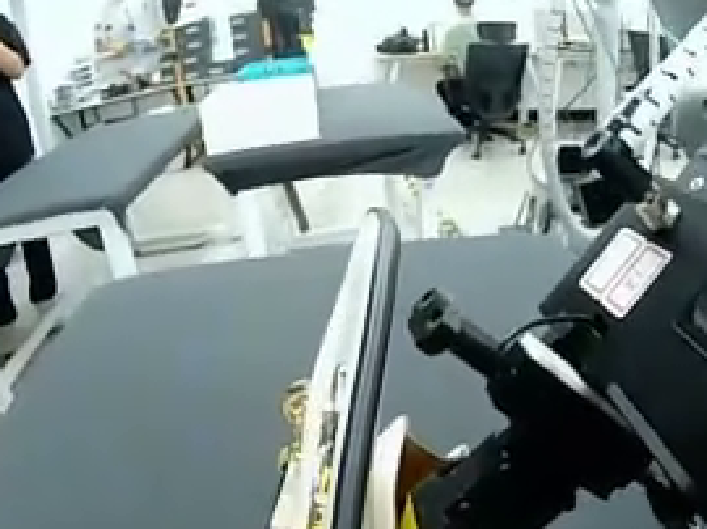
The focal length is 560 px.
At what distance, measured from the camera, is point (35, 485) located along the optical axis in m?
0.408

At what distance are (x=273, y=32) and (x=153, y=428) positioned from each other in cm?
442.1

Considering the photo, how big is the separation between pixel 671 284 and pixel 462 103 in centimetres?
451.1

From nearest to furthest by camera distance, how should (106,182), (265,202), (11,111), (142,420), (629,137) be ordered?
(629,137) < (142,420) < (106,182) < (265,202) < (11,111)

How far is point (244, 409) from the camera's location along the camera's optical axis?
49.1 cm

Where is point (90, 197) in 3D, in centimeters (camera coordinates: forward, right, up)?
(132.2, -67.6, 19.0)

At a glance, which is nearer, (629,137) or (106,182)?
(629,137)

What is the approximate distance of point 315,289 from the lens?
0.701 meters

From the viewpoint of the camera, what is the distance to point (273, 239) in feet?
5.956

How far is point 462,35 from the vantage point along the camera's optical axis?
429.1 cm

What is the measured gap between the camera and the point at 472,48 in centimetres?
390.0

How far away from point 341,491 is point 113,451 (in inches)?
17.32

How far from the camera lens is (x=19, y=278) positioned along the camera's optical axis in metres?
2.766

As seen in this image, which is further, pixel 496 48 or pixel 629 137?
pixel 496 48

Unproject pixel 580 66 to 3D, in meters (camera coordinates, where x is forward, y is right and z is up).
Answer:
(4.873, 2.198, 1.980)

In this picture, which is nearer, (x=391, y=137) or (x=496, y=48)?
(x=391, y=137)

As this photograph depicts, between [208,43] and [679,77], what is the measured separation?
5.331 meters

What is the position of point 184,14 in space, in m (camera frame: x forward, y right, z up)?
(4.966, -1.626, 2.542)

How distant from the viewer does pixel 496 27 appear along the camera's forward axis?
391.4 cm

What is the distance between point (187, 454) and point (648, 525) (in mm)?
377

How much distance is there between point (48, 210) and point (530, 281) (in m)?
1.228

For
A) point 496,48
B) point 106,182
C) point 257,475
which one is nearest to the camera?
point 257,475

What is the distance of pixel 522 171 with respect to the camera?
12.882 ft
